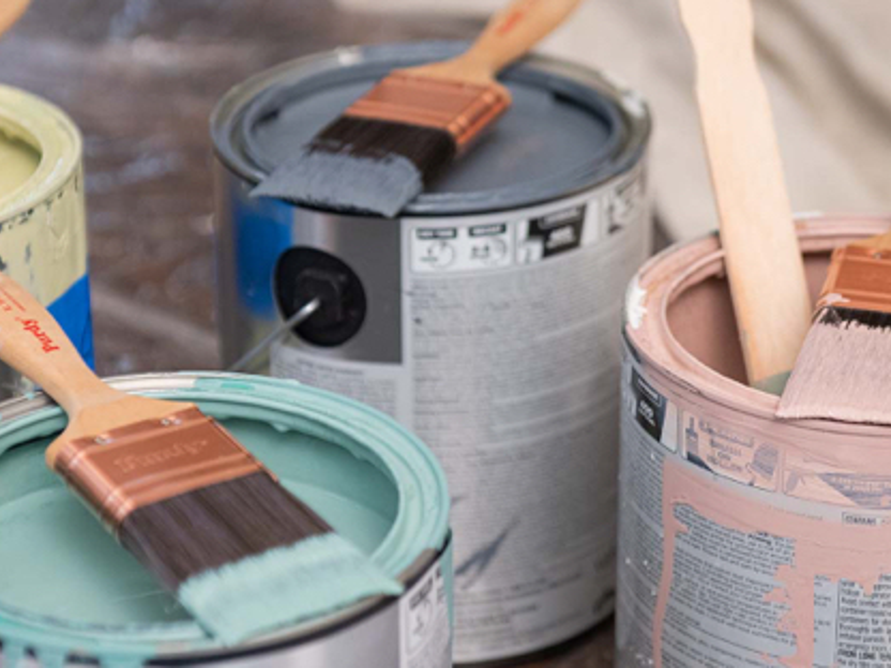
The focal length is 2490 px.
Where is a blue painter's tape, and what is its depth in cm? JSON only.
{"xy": [260, 249], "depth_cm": 96.3}
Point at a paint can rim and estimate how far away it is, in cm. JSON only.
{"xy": [176, 386], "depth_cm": 80.6}
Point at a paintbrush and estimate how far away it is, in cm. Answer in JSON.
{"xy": [170, 480], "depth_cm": 72.8}
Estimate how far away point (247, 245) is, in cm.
97.1
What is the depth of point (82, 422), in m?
0.758
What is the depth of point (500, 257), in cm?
92.6
